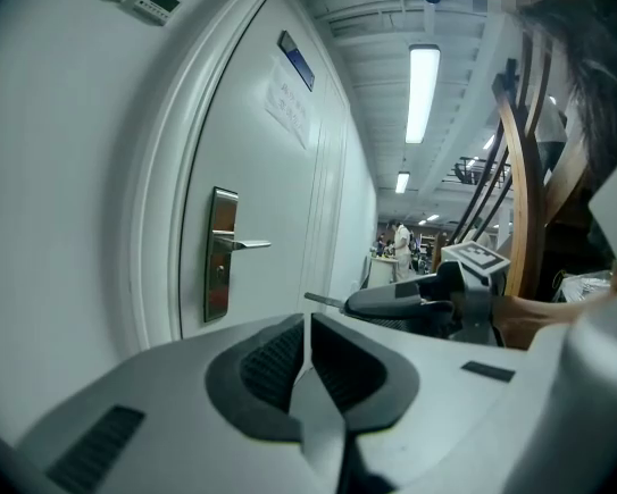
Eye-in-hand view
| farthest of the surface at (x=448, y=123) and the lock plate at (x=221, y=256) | surface at (x=448, y=123) |
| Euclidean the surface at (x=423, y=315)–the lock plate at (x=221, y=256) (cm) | 40.6 |
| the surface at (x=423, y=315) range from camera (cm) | 14.4 |
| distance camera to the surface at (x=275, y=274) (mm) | 631 |
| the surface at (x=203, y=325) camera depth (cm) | 37.8 |
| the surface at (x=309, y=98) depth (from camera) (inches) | 24.1 |
